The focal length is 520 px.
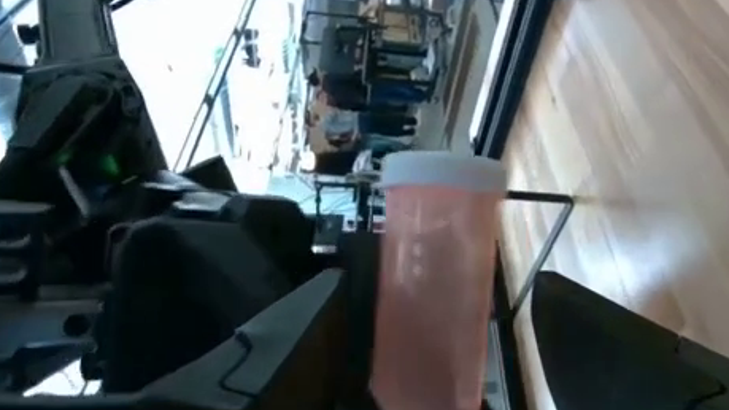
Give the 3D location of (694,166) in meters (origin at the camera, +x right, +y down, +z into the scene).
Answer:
(0.193, -0.023, 0.286)

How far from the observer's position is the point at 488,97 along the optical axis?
0.699 m

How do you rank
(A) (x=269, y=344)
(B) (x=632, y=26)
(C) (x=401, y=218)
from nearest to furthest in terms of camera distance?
(A) (x=269, y=344) → (C) (x=401, y=218) → (B) (x=632, y=26)

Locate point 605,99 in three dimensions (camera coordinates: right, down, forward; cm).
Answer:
(19.6, -8.6, 40.2)

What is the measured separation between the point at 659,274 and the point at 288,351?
1.037 ft

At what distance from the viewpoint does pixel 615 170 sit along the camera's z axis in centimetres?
38.0

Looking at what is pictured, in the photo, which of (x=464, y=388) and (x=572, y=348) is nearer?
(x=572, y=348)

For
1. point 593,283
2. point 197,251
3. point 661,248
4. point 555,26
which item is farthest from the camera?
point 555,26

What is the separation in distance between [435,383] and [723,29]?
0.911 feet

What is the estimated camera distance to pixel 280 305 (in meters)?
0.086

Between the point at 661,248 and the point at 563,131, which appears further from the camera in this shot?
the point at 563,131

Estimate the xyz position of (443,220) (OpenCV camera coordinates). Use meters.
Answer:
(0.016, 0.003, 0.101)

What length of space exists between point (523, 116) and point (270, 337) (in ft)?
1.936

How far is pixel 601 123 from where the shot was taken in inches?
16.00

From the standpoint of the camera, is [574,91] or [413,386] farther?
[574,91]

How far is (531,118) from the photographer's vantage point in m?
0.579

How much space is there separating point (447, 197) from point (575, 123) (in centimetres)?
40.5

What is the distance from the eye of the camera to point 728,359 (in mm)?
65

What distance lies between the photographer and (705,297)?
0.886 ft

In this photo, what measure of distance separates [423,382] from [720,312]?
9.13 inches

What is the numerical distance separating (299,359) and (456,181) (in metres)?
0.047

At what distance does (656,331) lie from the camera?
0.074 metres

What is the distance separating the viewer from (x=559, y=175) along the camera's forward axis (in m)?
0.488
